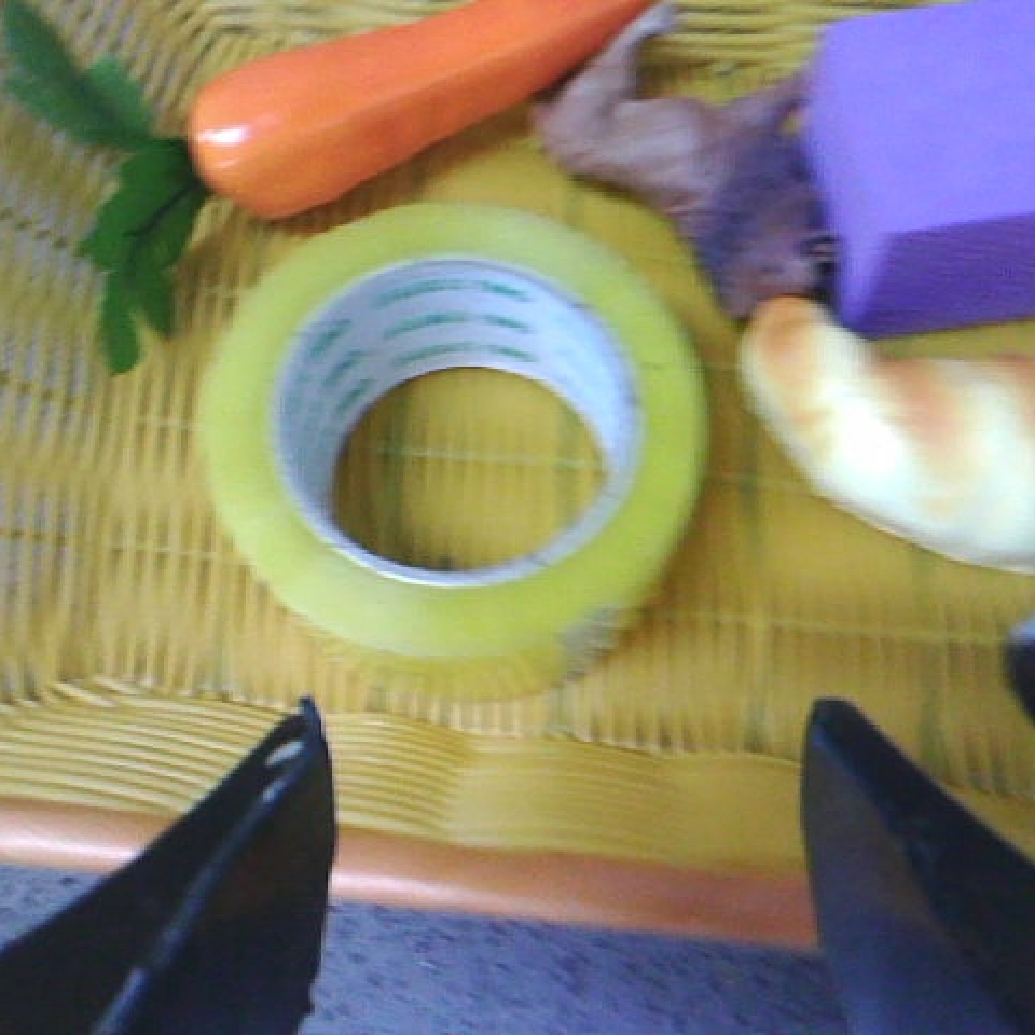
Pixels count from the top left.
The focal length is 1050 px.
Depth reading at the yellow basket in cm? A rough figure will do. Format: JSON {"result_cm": 26}
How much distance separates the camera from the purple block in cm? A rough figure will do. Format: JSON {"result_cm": 25}
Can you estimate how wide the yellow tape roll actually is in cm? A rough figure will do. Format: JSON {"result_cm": 12}
